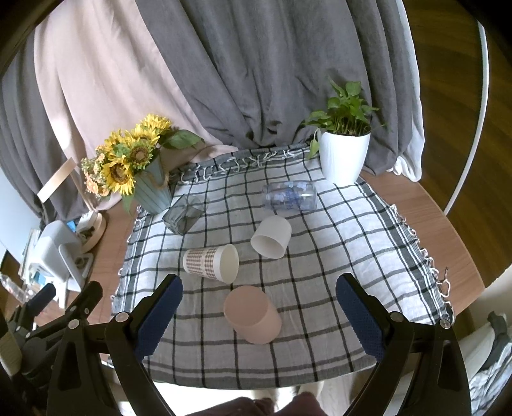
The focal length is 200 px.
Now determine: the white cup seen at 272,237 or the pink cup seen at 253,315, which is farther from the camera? The white cup.
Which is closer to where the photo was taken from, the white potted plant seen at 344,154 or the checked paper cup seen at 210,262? The checked paper cup.
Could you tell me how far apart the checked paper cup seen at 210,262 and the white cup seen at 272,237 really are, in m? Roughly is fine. 0.12 metres.
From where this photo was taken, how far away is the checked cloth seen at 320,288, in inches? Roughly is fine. 13 inches.
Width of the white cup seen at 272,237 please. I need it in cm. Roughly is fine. 6 centimetres.
